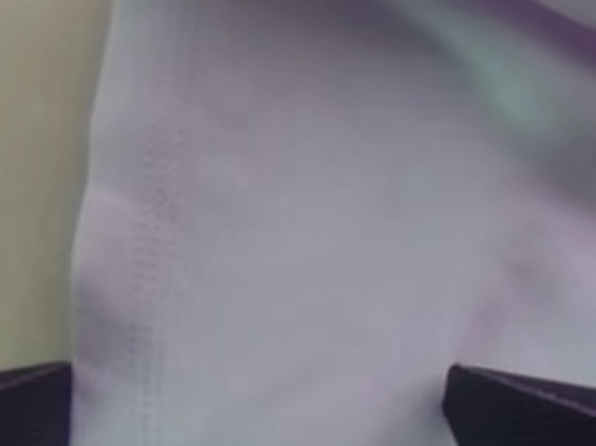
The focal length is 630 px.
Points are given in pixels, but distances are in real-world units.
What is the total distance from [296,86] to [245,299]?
0.143 feet

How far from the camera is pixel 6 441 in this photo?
7.9 centimetres

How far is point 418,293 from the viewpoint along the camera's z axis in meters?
0.126

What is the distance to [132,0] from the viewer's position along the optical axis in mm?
122

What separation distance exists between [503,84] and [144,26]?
0.077 m

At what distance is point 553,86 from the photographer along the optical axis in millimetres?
129

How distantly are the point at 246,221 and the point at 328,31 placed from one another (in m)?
0.043

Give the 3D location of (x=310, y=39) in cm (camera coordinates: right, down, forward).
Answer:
(0.3, -3.8, 12.6)

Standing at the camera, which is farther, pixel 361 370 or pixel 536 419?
pixel 361 370

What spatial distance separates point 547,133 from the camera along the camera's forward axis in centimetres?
13.0

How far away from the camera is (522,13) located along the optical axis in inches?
5.05

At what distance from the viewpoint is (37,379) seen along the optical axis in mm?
89

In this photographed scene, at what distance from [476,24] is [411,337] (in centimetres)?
6.8

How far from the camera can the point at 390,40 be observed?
0.128 meters

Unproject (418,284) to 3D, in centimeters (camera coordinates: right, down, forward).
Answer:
(2.4, 1.3, 12.6)

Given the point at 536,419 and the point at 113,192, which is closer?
the point at 536,419

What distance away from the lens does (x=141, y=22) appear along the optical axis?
121mm

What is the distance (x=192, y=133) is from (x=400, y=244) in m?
0.047

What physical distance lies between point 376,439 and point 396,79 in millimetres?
74

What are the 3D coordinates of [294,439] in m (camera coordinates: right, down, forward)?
(0.000, 0.043, 0.119)
